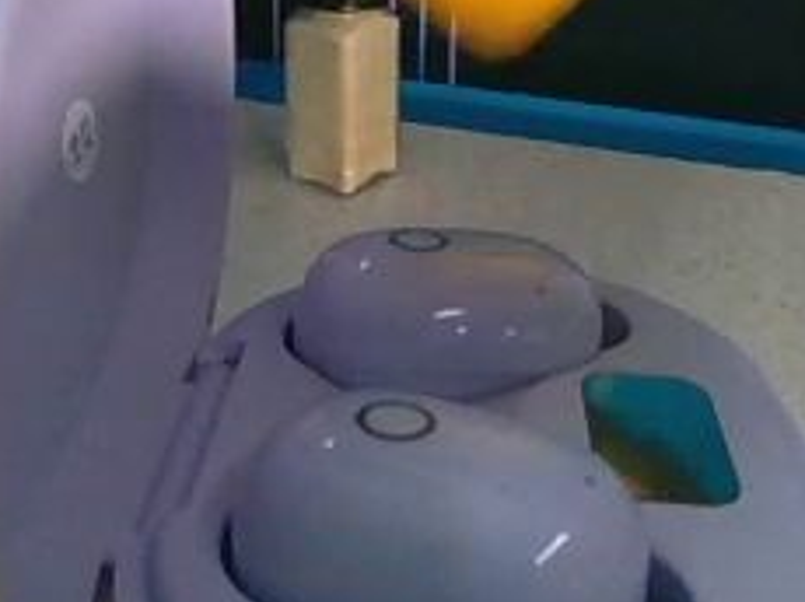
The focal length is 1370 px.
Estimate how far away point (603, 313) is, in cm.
8.9
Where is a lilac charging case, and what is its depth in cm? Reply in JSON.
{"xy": [19, 404], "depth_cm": 6.4}
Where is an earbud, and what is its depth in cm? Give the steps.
Location: (414, 523)
Opposite edges: (249, 470), (641, 599)
Apparent span = √((641 - 249)² + (599 - 470)²) = 413 px
True span ≈ 1.9 cm
Distance from the camera = focal length · true span / apparent span = 1370 · 1.9 / 413 = 6.3 cm
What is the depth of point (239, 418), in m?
0.076
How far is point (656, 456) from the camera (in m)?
0.076
